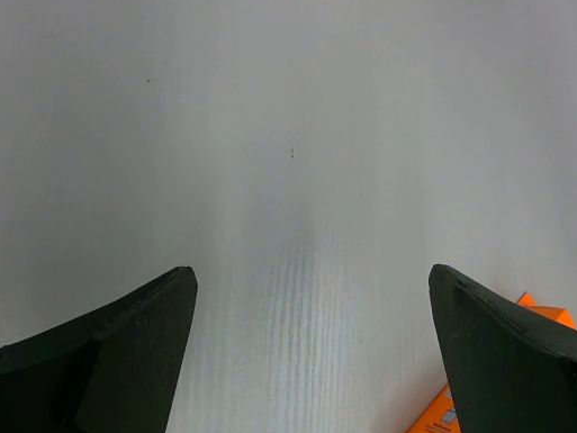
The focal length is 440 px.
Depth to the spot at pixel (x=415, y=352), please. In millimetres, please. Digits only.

268

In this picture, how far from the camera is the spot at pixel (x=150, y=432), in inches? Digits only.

4.4

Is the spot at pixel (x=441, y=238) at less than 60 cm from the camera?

Yes

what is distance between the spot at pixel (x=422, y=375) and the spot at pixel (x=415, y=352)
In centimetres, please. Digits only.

1.5

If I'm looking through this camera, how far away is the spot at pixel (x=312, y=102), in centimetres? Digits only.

26.3

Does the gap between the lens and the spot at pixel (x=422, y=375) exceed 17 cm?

Yes

